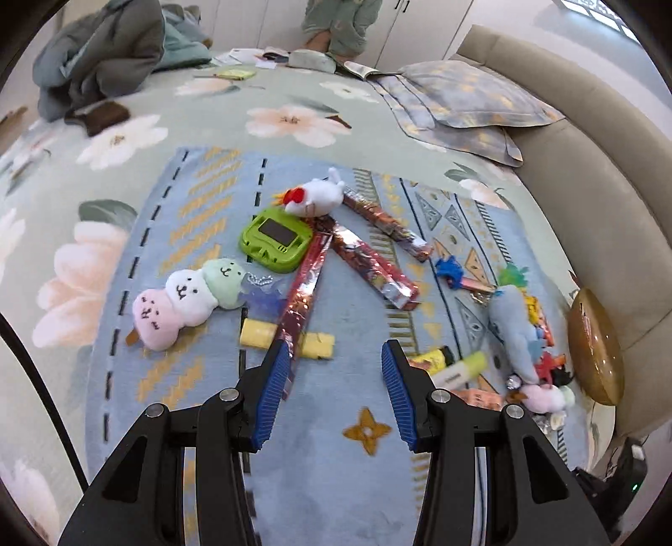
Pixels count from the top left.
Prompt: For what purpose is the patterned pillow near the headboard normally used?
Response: It is normally used to support a person's head while resting or sleeping.

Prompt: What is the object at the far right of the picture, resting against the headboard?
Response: A shiny, gold-coloured bowl

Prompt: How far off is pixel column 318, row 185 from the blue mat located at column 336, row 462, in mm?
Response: 253 millimeters

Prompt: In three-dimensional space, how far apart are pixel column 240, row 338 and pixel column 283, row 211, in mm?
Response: 146 millimeters

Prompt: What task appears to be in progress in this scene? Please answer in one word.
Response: Tidying

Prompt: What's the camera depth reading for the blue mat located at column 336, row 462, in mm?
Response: 170 millimeters

